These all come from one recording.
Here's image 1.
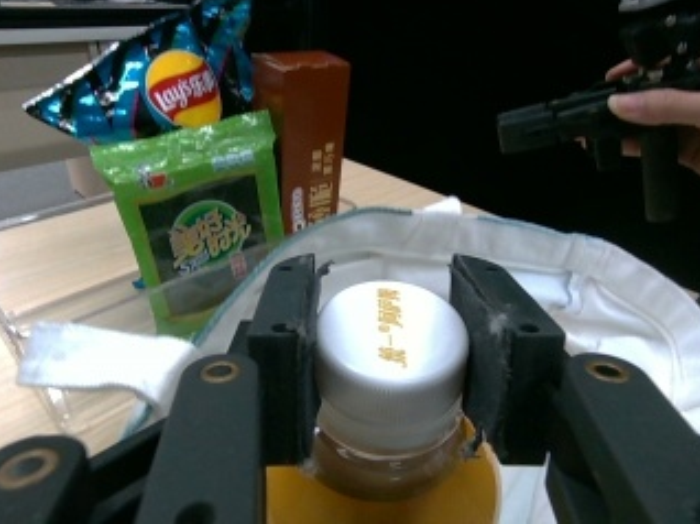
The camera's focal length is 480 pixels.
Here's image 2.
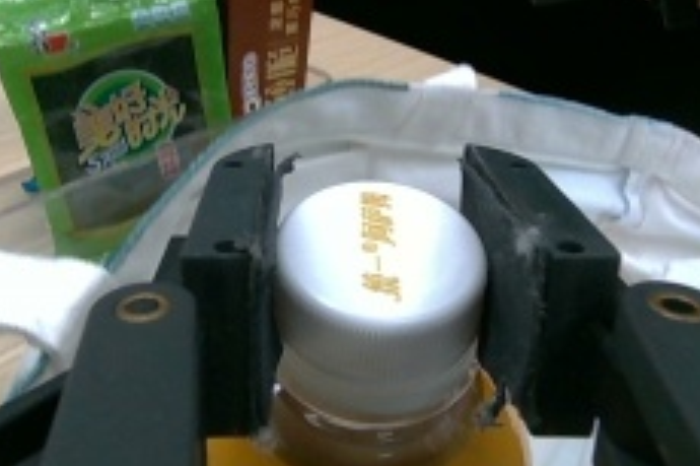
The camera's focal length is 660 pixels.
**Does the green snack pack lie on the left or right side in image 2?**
left

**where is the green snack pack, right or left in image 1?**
left

